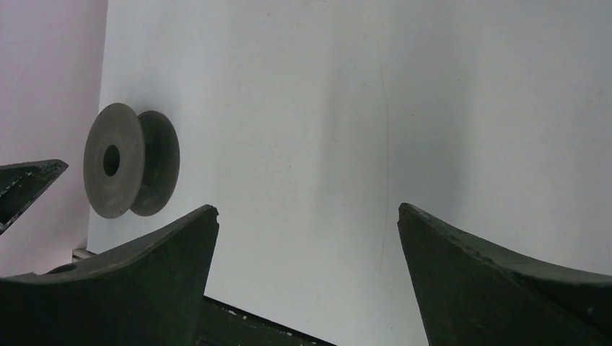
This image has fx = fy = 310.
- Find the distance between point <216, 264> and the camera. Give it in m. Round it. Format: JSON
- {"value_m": 0.47}
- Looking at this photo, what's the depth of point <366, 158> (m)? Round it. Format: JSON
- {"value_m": 0.36}
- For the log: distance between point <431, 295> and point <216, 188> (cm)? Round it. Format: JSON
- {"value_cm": 42}
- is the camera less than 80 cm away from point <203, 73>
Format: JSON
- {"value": true}
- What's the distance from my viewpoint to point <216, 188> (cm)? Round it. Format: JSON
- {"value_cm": 48}
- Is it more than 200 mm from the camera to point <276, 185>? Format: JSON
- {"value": true}
